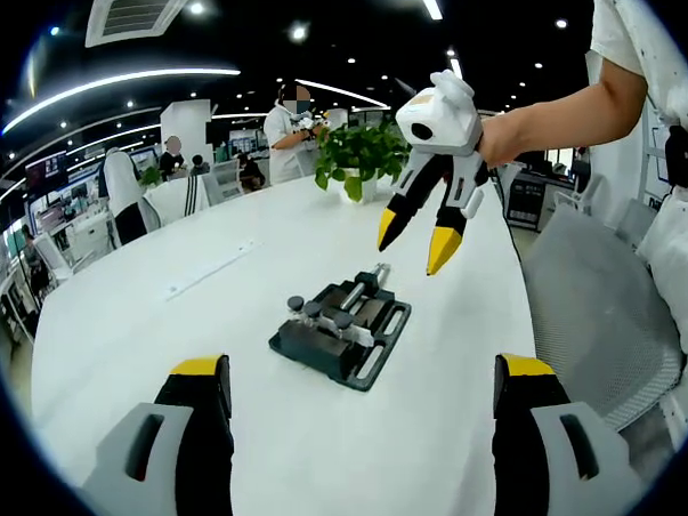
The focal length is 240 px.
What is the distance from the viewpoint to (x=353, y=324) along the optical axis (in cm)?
25.3

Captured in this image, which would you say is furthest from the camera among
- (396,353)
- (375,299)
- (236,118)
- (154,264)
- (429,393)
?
(236,118)

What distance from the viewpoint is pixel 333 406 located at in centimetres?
21.2

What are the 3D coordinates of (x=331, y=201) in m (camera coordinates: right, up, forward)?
(-0.051, 0.224, 0.939)

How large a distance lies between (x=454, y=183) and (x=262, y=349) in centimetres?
30.0

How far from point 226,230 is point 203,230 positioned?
0.117 meters

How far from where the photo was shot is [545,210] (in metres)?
1.992

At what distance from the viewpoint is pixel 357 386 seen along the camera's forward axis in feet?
0.748

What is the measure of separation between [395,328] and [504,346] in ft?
0.514

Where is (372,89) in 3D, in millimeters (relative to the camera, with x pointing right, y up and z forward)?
(609, 3903, 4594)

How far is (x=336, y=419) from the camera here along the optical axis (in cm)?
19.9

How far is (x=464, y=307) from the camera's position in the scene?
33.8cm

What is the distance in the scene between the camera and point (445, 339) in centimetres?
28.5

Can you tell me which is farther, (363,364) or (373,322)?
(373,322)

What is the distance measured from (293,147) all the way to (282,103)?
1.296 feet

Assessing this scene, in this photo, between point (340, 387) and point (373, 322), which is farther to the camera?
point (373, 322)

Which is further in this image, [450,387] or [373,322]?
[373,322]

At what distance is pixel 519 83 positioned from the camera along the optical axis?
2.962 meters

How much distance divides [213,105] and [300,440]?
5.758m

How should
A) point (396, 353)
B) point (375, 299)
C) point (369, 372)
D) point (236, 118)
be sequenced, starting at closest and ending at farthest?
1. point (369, 372)
2. point (396, 353)
3. point (375, 299)
4. point (236, 118)

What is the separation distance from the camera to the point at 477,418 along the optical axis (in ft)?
0.579

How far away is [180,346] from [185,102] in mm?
5092

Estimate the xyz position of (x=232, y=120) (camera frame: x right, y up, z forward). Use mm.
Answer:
(-2628, 3153, 4500)
